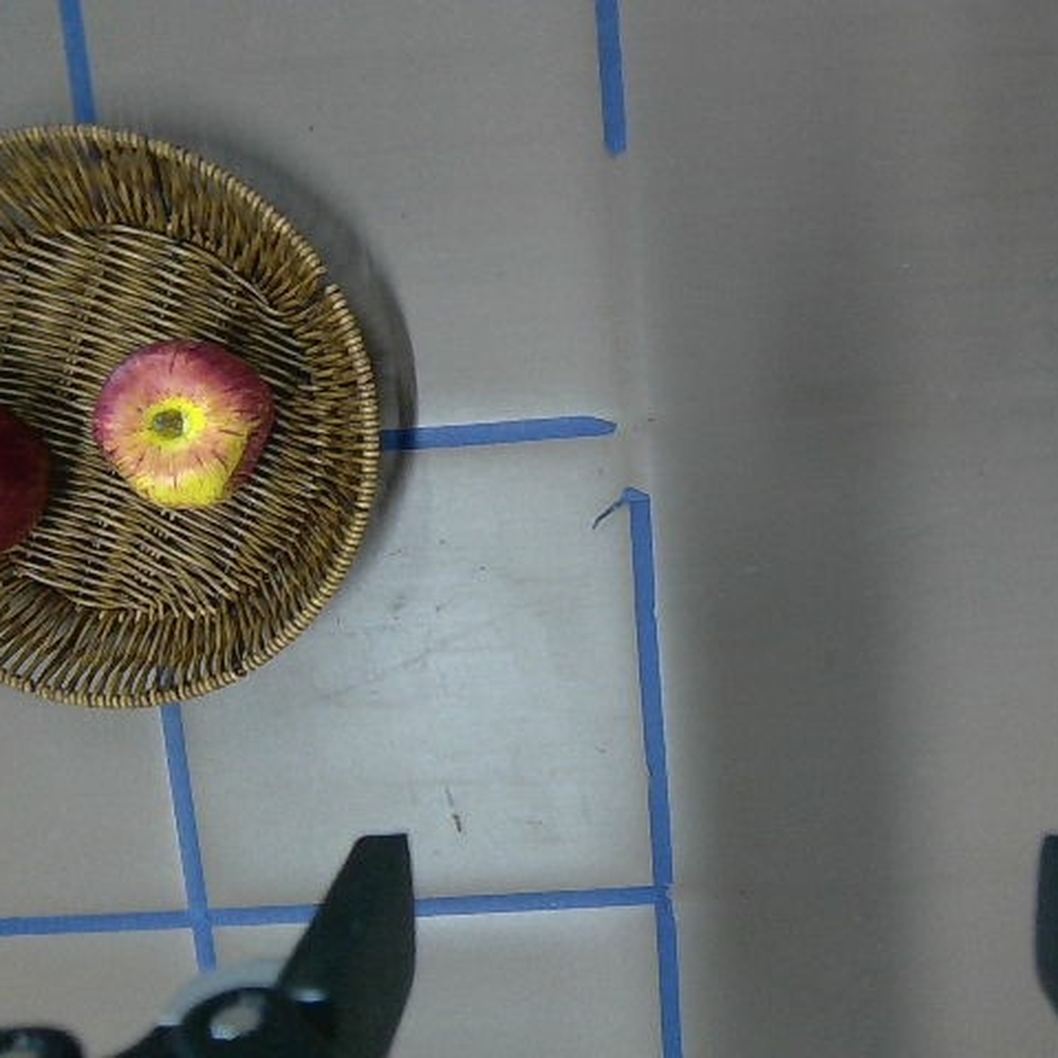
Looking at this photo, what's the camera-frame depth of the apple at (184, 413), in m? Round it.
Estimated at 0.42 m.
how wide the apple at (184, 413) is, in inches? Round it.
It measures about 3 in.
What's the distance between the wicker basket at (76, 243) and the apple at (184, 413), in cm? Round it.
Around 12 cm, point to point.
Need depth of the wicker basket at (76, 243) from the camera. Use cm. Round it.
Its depth is about 47 cm.
